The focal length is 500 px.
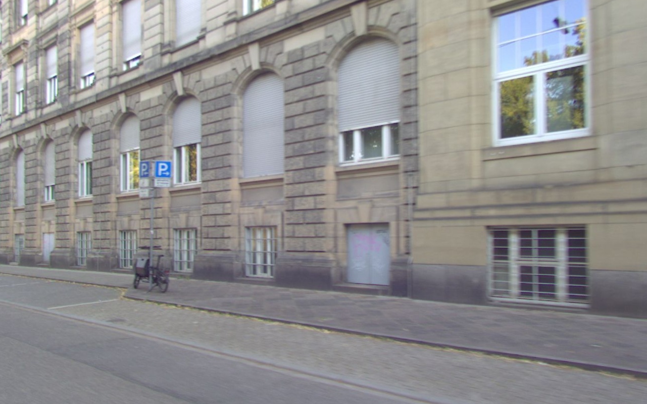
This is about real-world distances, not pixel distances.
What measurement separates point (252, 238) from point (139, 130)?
6.52 metres

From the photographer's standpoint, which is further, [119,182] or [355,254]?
[119,182]

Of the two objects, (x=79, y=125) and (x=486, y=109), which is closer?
(x=486, y=109)

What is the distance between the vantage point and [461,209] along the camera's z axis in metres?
10.2

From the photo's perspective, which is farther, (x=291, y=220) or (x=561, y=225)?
(x=291, y=220)

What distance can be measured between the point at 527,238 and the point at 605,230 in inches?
52.1

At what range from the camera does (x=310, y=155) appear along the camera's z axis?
12.8 meters

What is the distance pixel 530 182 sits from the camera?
964cm

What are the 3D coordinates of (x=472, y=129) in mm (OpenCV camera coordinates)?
(2884, -1379, 10201)

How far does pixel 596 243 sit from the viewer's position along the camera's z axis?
868cm

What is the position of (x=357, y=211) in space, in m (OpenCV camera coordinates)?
(0.78, 0.22, 12.03)

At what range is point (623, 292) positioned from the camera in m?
8.42

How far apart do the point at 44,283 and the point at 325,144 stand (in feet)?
38.2

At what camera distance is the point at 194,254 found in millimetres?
15811

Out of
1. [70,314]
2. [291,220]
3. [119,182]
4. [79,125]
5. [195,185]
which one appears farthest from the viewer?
[79,125]

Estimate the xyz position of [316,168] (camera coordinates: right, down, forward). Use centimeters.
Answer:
(-19, -80, 1266)

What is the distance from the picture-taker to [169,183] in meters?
12.4

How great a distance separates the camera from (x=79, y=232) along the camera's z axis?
2048 centimetres

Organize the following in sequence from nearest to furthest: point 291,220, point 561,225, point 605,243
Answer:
point 605,243
point 561,225
point 291,220

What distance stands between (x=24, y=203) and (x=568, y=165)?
78.5ft

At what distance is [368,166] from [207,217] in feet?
19.0

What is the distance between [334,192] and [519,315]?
5266mm

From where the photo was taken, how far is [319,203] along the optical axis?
12.5 m
